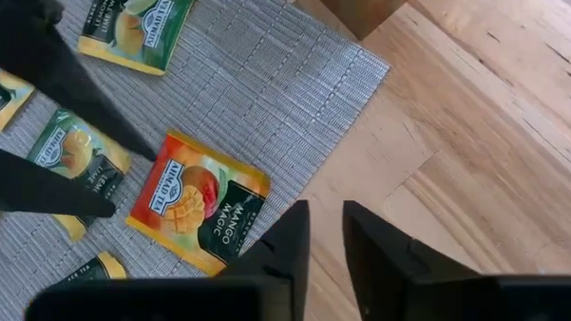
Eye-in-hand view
How far is the brand label @ (169,187) from the end of the gripper fingers? (in m) No need to be exact. Answer in a sentence. -> The gap is 0.11 m.
